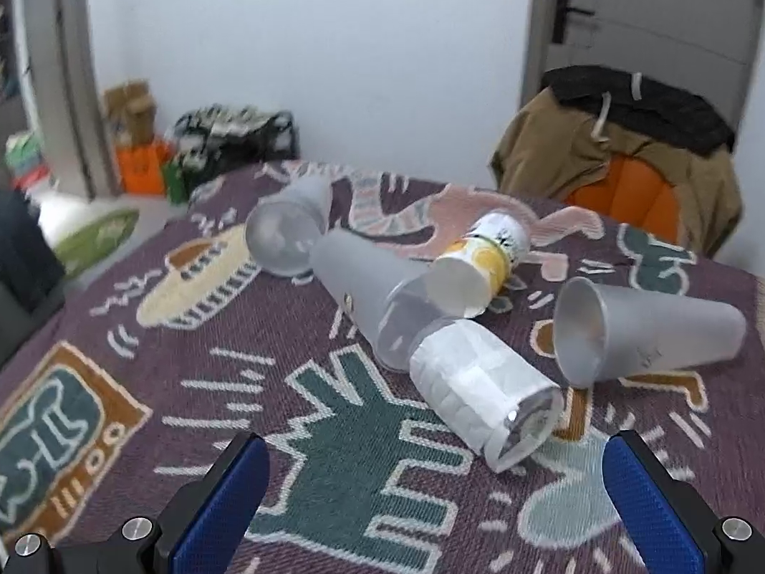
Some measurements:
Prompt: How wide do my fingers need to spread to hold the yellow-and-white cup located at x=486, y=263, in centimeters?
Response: roughly 6.2 cm

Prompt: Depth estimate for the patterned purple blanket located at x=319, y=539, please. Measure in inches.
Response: roughly 9.5 in

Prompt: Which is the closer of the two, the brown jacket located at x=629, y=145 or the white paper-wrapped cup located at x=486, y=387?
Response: the white paper-wrapped cup

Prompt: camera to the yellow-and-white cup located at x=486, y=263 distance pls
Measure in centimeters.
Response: roughly 38.0 cm

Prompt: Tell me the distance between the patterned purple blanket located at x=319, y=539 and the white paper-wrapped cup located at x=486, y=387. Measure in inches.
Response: roughly 5.6 in

